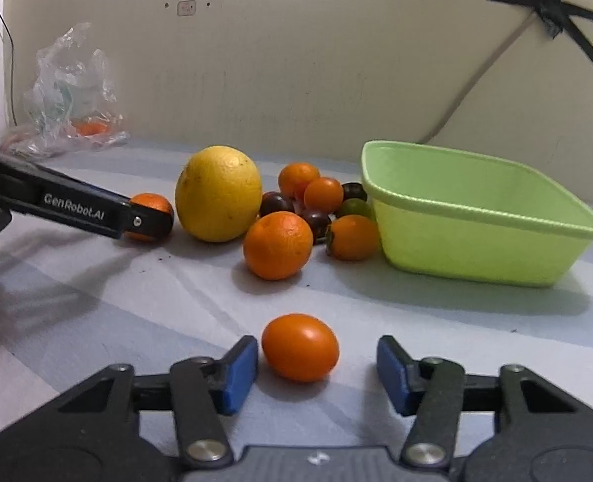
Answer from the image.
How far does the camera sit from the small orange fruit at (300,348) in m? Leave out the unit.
0.12

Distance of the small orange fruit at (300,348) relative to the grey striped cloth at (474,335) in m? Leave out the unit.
0.11

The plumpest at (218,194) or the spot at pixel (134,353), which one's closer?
spot at pixel (134,353)

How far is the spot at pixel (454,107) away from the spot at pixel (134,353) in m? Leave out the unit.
0.48

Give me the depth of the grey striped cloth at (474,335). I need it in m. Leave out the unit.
0.17

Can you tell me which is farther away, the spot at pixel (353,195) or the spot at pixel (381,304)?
spot at pixel (353,195)

